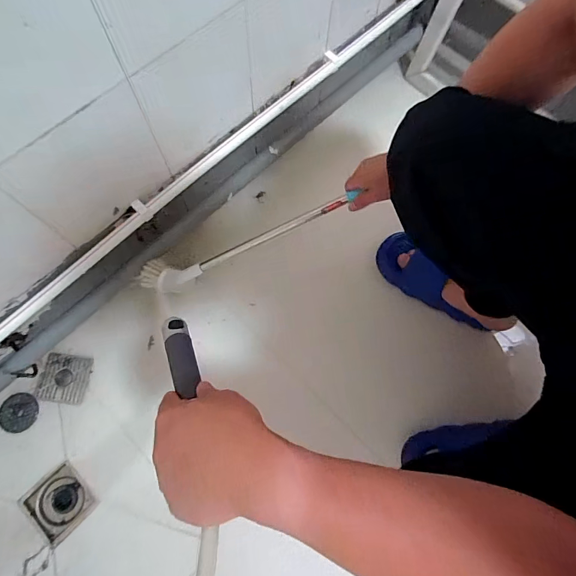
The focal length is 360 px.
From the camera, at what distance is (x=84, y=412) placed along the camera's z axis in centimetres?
67.9

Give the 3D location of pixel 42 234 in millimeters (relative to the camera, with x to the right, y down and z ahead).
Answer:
(-360, -78, 523)

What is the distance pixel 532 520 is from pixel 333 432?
1.552 feet

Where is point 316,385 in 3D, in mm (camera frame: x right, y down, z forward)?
(58, 200, 733)

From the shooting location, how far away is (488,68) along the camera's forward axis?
0.401 m

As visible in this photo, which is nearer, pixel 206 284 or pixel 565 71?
pixel 565 71

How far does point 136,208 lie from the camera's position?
2.029 ft

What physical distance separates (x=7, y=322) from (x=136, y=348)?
22.3 centimetres

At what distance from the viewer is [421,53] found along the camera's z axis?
0.893 m

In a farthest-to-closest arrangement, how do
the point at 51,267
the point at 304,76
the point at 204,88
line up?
the point at 304,76 > the point at 204,88 > the point at 51,267

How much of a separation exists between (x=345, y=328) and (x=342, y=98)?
1.700 feet

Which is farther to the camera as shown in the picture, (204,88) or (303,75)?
(303,75)

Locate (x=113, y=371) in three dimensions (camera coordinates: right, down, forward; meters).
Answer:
(-0.348, 0.167, 0.708)

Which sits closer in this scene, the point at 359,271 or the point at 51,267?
the point at 51,267

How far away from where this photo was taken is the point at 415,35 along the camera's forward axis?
85.9 cm

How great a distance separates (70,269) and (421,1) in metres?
0.917

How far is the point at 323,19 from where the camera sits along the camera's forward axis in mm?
655

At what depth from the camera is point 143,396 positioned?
0.699m

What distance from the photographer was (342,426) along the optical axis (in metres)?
0.687

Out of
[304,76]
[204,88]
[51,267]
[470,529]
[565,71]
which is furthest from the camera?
[304,76]

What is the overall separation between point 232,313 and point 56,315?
327 mm

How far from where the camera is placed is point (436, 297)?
74.2cm

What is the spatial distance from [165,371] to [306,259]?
378 millimetres
